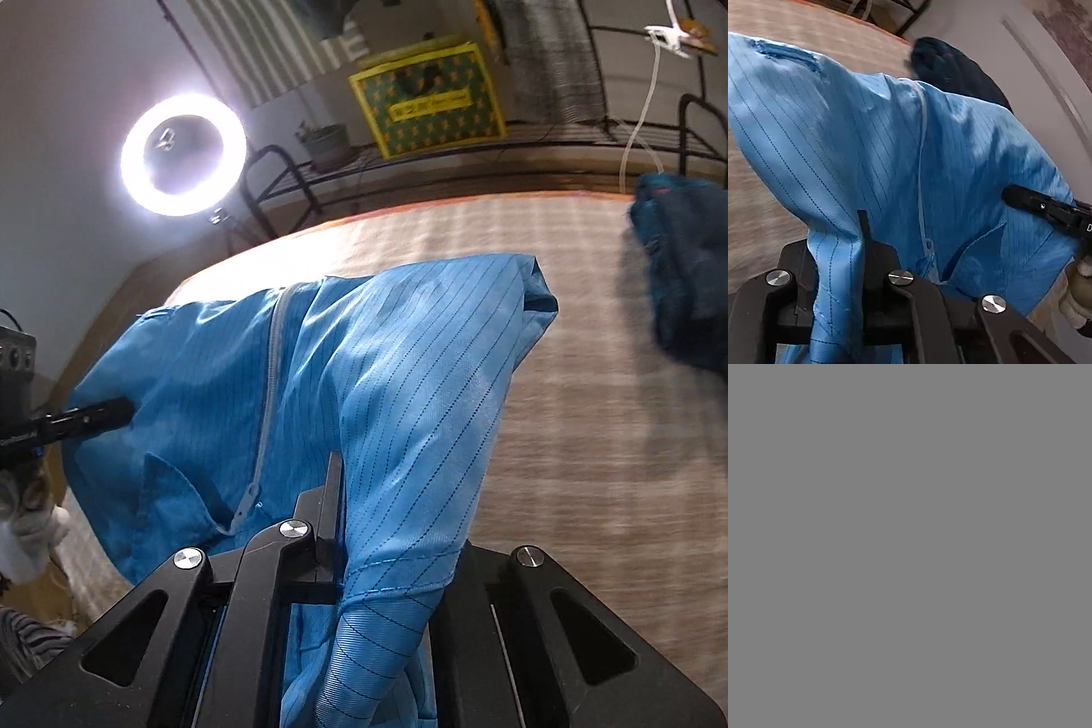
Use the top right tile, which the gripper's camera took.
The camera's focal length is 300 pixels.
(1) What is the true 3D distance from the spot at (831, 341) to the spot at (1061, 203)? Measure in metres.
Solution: Just about 0.251m.
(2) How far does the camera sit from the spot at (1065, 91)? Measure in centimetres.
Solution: Around 110.2cm.
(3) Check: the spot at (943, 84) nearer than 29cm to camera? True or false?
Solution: False
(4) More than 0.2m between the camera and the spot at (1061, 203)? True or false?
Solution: True
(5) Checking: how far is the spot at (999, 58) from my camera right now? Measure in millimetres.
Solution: Close to 1280mm.
